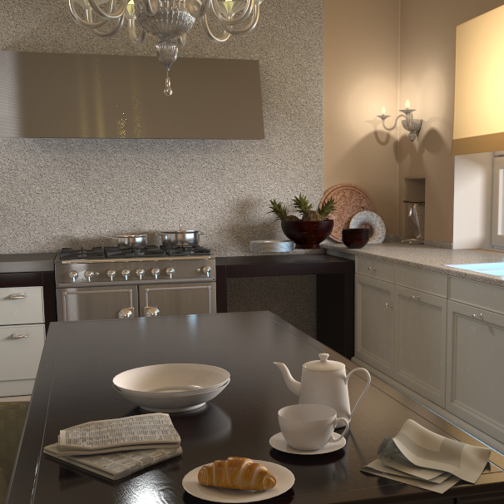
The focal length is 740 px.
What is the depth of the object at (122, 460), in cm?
144.8
